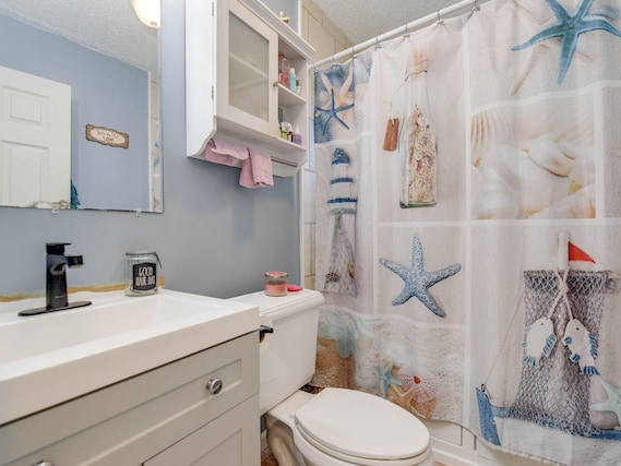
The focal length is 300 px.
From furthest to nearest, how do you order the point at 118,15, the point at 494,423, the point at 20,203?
the point at 494,423, the point at 118,15, the point at 20,203

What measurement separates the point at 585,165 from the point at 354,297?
99 cm

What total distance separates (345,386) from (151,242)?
45.2 inches

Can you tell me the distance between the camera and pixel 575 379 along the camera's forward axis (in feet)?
3.38

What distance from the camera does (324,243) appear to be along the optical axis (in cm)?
153

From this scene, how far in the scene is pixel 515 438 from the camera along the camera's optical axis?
1112 millimetres

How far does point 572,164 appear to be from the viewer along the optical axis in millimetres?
1041

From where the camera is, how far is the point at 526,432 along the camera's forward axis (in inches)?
43.2

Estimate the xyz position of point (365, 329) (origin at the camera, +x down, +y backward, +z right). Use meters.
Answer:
(0.45, -1.41, 0.25)

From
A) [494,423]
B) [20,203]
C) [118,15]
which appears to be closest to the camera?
[20,203]

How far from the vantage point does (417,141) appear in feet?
4.20

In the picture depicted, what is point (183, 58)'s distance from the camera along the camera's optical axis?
3.43 feet

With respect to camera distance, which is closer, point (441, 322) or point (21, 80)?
point (21, 80)

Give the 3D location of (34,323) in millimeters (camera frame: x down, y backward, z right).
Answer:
(196, -638, -599)

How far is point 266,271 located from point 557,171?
1180 mm

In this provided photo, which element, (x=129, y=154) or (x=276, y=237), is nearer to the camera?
(x=129, y=154)

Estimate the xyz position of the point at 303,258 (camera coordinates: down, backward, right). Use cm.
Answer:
(14, -163, -4)

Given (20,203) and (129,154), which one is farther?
(129,154)

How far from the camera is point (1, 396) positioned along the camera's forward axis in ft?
1.18

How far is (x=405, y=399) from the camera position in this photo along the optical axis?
1.32 meters

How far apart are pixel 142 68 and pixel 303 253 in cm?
106

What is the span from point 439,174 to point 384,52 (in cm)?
62

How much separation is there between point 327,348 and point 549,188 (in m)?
1.15
